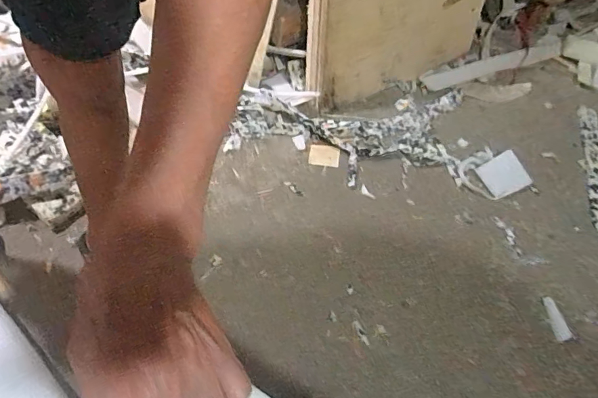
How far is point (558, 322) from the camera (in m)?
0.84
